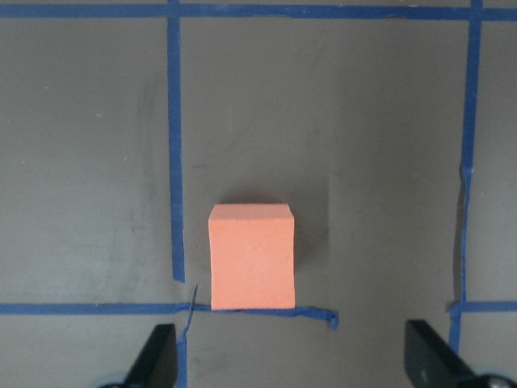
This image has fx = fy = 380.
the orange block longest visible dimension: 7.9 cm.
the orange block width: 5.4 cm.
